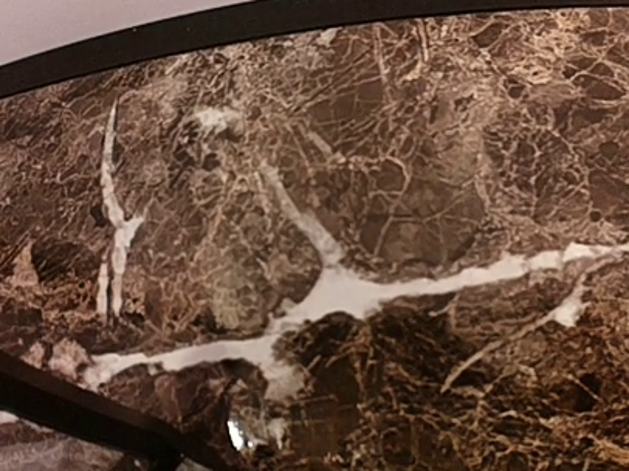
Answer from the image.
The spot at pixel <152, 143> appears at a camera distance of sixteen centimetres.
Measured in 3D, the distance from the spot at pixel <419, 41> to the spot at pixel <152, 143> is nine centimetres.
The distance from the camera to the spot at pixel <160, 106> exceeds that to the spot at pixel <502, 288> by four centimetres.
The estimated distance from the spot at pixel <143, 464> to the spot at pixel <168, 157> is nine centimetres.
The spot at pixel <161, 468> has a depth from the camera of eleven centimetres.
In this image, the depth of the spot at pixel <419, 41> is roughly fifteen centimetres.
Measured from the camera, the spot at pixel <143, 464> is eleven centimetres away.
